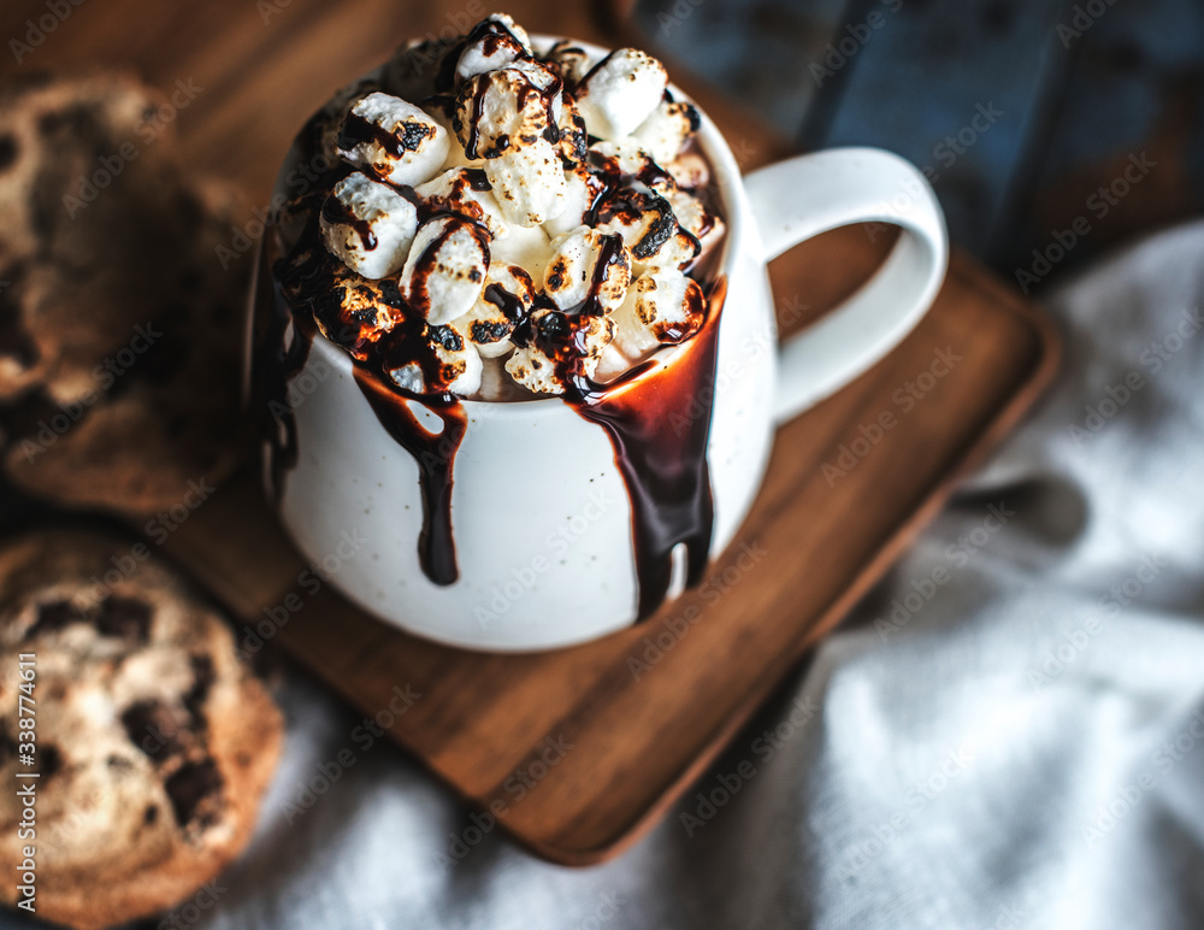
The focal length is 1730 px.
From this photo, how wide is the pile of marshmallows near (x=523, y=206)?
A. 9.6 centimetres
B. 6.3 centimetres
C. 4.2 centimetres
B
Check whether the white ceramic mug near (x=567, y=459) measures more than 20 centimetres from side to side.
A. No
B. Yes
A
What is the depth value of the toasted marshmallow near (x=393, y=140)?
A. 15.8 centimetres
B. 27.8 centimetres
B
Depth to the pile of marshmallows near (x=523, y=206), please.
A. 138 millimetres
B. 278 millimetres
B
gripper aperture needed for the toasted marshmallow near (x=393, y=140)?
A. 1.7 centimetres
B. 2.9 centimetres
A
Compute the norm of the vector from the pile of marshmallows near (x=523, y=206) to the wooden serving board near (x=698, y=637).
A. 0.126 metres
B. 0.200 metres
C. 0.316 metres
A
